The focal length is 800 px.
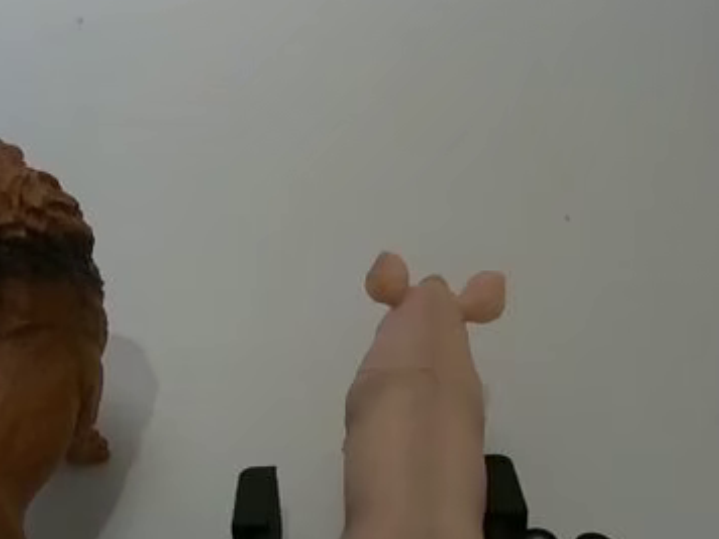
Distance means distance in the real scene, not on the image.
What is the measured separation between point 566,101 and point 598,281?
8.4 centimetres

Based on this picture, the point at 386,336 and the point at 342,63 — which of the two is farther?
the point at 342,63

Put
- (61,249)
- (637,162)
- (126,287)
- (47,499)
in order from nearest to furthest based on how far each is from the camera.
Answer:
(61,249)
(47,499)
(126,287)
(637,162)

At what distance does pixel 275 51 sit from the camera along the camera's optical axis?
0.295m

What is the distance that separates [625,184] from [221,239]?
0.136 meters

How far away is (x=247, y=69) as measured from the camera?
0.287 metres

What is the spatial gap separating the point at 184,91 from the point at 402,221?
9.2 cm

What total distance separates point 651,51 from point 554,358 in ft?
0.527

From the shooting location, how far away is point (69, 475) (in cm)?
18.6

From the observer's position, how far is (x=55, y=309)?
5.94 inches

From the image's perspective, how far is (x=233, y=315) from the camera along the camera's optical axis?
220mm

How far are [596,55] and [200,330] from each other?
19.5cm

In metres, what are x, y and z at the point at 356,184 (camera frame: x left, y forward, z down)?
(0.001, 0.257, -0.027)

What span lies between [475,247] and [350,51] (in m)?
0.101

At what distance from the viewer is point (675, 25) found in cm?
33.1

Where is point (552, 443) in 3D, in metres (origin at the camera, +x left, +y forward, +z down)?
(-0.050, 0.204, 0.045)

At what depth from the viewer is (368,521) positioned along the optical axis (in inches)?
5.68

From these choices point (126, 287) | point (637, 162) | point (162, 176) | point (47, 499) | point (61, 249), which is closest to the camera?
point (61, 249)

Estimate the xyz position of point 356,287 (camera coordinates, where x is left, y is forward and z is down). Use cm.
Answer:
(0.1, 23.1, 0.5)

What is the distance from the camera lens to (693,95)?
11.96 inches

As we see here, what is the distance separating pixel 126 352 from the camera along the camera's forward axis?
0.210 metres

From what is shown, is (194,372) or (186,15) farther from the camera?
(186,15)

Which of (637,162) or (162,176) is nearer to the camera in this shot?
(162,176)
